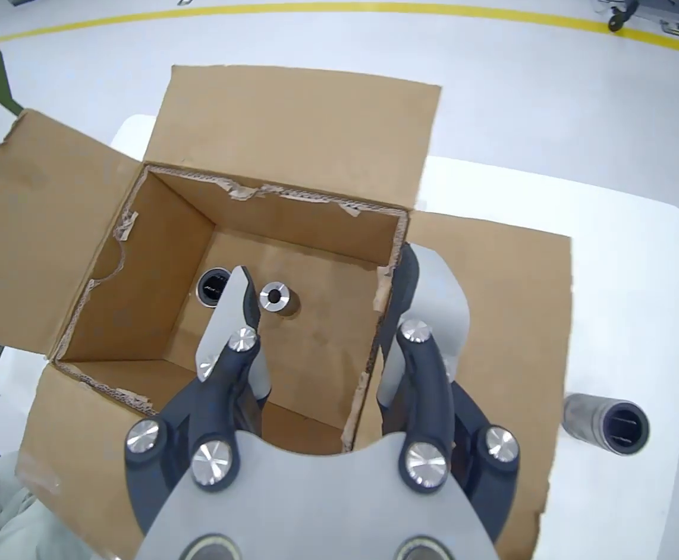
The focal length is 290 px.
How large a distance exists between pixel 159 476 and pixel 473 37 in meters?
1.87

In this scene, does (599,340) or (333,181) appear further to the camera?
(599,340)

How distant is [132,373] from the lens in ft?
1.00

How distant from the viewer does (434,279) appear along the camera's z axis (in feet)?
0.30

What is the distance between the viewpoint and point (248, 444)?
2.49 inches

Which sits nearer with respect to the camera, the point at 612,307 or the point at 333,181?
the point at 333,181

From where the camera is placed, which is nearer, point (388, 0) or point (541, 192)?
point (541, 192)

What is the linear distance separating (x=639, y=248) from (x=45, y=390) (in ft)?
2.32

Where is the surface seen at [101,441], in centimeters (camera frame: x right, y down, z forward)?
(-20.3, 13.9, 22.8)

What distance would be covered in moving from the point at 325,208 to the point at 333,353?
0.629 feet

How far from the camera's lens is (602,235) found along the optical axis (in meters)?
0.37

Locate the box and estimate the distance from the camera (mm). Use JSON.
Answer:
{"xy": [305, 227], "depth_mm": 340}

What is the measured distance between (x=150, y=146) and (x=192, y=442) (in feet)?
1.15

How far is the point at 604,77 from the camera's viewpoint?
1.11 meters

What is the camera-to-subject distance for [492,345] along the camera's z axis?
0.667 ft

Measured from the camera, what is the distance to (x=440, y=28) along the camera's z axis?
4.317 feet

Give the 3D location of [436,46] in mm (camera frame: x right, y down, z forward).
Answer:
(475, -1139, 1287)

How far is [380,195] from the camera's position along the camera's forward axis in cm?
24.4

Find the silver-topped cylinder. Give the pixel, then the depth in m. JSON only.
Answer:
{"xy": [276, 299], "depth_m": 0.361}
